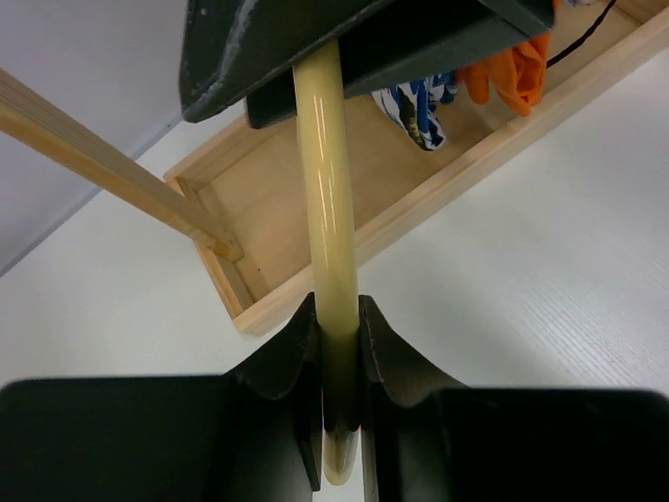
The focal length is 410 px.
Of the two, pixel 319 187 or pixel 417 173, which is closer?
pixel 319 187

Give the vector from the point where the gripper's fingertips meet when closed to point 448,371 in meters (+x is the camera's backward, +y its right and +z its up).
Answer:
(-0.251, 0.106, -0.099)

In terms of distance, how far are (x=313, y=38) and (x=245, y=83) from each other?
22mm

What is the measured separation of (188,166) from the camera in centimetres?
50.7

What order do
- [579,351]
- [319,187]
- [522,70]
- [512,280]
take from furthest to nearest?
1. [512,280]
2. [579,351]
3. [522,70]
4. [319,187]

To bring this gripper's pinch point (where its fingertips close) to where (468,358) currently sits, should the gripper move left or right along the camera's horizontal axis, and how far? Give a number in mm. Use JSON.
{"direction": "right", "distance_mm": 126}

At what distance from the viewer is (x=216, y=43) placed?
0.088 metres

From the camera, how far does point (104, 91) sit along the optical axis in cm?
53.4

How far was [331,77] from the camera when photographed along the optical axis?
0.094m

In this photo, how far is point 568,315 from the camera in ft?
1.267

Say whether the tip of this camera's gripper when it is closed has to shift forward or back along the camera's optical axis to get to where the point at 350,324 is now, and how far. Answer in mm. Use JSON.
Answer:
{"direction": "back", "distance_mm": 44}

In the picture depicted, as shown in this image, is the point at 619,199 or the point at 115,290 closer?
the point at 619,199

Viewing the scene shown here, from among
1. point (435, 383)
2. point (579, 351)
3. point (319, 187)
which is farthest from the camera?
point (579, 351)

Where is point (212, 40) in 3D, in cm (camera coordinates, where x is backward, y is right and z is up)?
(-8.9, -2.8, 4.7)

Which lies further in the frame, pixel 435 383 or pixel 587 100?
pixel 587 100

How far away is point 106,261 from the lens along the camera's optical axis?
0.563m

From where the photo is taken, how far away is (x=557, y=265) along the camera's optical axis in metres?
0.402

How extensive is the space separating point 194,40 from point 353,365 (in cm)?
8.9

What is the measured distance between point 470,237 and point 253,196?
0.886ft

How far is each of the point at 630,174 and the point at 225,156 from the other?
460mm

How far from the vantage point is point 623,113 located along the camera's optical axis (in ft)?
1.402

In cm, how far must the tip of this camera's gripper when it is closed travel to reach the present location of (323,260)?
5.2

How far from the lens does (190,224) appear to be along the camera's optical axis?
1.323 feet

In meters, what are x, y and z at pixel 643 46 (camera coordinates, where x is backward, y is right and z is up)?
(-0.405, 0.304, 0.206)

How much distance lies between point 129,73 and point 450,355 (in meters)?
0.533

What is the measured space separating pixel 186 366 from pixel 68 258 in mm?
266

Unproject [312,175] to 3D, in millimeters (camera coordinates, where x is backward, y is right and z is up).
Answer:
(-97, -7, 18)
